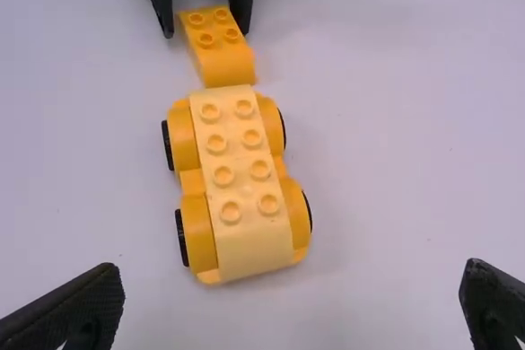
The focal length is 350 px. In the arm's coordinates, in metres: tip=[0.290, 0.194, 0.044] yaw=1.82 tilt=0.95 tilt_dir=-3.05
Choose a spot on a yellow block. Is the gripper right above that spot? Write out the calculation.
Yellow block: pixel (220, 51)
Where the gripper would land: (254, 305)
Gap right in the image ≈ -0.028 m
Gap up in the image ≈ 0.133 m
Image right, in the arm's axes = (cos(yaw), sin(yaw)) = (cos(1.82), sin(1.82)) = (-0.247, 0.969)
Image up, in the arm's axes = (-sin(yaw), cos(yaw)) = (-0.969, -0.247)
Move = gap right × image right + gap up × image up = -0.028 × (-0.247, 0.969) + 0.133 × (-0.969, -0.247) = (-0.122, -0.060) m
Goal = tip + move = (0.290, 0.194) + (-0.122, -0.060) = (0.168, 0.134) m
Length of the move = √((-0.122)² + (-0.060)²) = 0.136 m
Lined up (within 0.02 m)? 0.136 ≥ 0.02, so no
